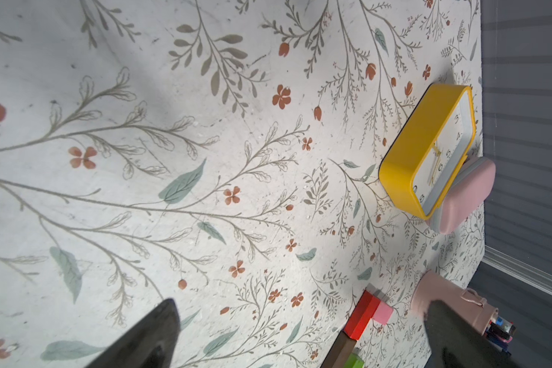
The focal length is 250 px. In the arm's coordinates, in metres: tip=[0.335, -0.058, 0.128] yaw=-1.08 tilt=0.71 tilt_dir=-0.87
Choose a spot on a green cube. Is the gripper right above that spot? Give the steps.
Green cube: pixel (355, 364)
Where the gripper would land: (202, 206)
Gap right in the image ≈ 0.176 m
Gap up in the image ≈ -0.290 m
Image right, in the arm's axes = (cos(yaw), sin(yaw)) = (cos(-1.08), sin(-1.08)) = (0.471, -0.882)
Image up, in the arm's axes = (-sin(yaw), cos(yaw)) = (0.882, 0.471)
Move = gap right * image right + gap up * image up = 0.176 * (0.471, -0.882) + (-0.290) * (0.882, 0.471) = (-0.173, -0.292) m
Goal = tip + move = (0.335, -0.058) + (-0.173, -0.292) = (0.162, -0.350) m
Distance to move = sqrt((-0.173)^2 + (-0.292)^2) = 0.339 m
Lined up (within 0.02 m)? 0.339 >= 0.02, so no
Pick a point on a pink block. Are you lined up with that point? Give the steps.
Pink block: pixel (382, 314)
Where the gripper would land: (202, 206)
Gap right in the image ≈ 0.229 m
Gap up in the image ≈ -0.234 m
Image right, in the arm's axes = (cos(yaw), sin(yaw)) = (cos(-1.08), sin(-1.08)) = (0.471, -0.882)
Image up, in the arm's axes = (-sin(yaw), cos(yaw)) = (0.882, 0.471)
Move = gap right * image right + gap up * image up = 0.229 * (0.471, -0.882) + (-0.234) * (0.882, 0.471) = (-0.099, -0.312) m
Goal = tip + move = (0.335, -0.058) + (-0.099, -0.312) = (0.236, -0.370) m
Distance to move = sqrt((-0.099)^2 + (-0.312)^2) = 0.327 m
Lined up (within 0.02 m)? 0.327 >= 0.02, so no
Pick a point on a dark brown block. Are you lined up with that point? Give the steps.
Dark brown block: pixel (345, 344)
Where the gripper would land: (202, 206)
Gap right in the image ≈ 0.150 m
Gap up in the image ≈ -0.231 m
Image right, in the arm's axes = (cos(yaw), sin(yaw)) = (cos(-1.08), sin(-1.08)) = (0.471, -0.882)
Image up, in the arm's axes = (-sin(yaw), cos(yaw)) = (0.882, 0.471)
Move = gap right * image right + gap up * image up = 0.150 * (0.471, -0.882) + (-0.231) * (0.882, 0.471) = (-0.133, -0.241) m
Goal = tip + move = (0.335, -0.058) + (-0.133, -0.241) = (0.202, -0.299) m
Distance to move = sqrt((-0.133)^2 + (-0.241)^2) = 0.275 m
Lined up (within 0.02 m)? 0.275 >= 0.02, so no
